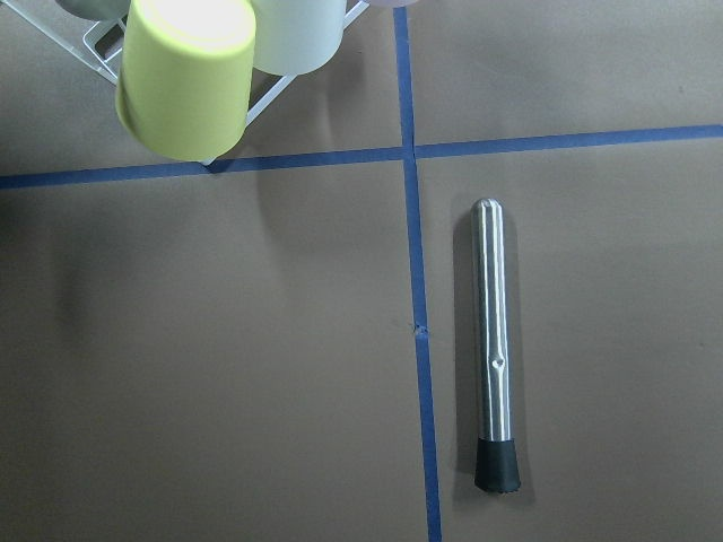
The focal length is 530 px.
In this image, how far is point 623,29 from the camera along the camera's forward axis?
39.2cm

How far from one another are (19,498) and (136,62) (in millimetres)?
344

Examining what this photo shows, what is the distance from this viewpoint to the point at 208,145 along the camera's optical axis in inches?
11.85

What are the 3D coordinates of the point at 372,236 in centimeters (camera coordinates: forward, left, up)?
(39.5, -0.8, 2.8)

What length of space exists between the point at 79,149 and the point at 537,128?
13.63 inches

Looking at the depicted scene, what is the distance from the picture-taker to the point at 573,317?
39.1 cm

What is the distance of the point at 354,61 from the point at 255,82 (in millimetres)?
76

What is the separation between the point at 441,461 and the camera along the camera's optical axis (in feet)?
1.285

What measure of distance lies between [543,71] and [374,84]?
0.417 ft

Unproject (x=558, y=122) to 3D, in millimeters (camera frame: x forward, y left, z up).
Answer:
(392, -147, 113)

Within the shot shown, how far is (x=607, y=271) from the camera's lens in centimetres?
39.0

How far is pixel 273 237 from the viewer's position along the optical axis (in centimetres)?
39.6

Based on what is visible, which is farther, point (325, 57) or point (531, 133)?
point (531, 133)

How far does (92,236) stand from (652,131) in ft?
1.406

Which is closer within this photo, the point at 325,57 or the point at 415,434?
the point at 325,57

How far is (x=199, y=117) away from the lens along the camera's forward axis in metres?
0.281

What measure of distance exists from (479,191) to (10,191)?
1.171 feet

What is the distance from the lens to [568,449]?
39.0cm

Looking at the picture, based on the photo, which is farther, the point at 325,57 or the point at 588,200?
the point at 588,200

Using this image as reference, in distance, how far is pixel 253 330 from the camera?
15.58 inches

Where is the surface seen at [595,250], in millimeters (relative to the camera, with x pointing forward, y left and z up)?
(391, -174, 18)
